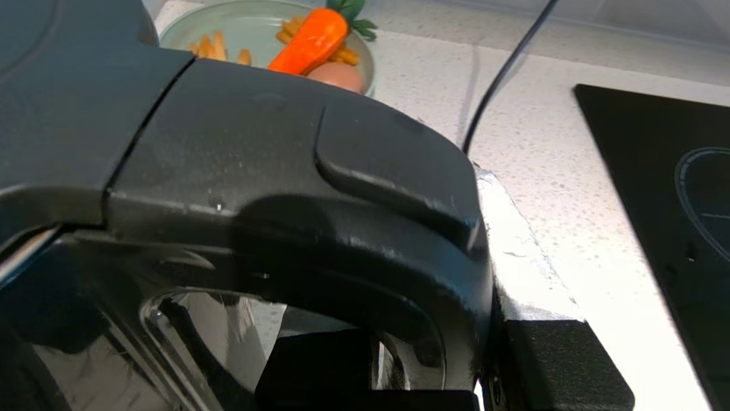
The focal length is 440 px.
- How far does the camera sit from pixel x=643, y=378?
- around 0.293 m
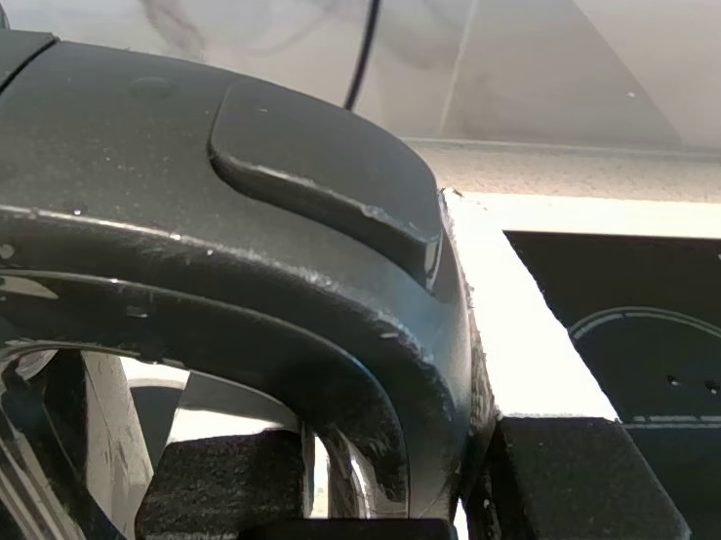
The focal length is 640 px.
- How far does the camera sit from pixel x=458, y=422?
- around 0.079 m
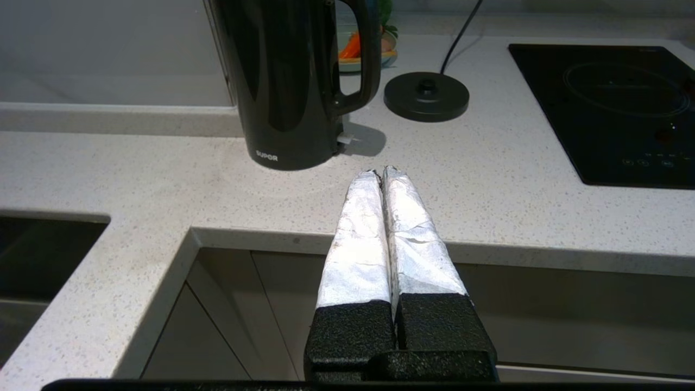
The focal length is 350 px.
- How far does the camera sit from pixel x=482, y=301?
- around 0.490 m
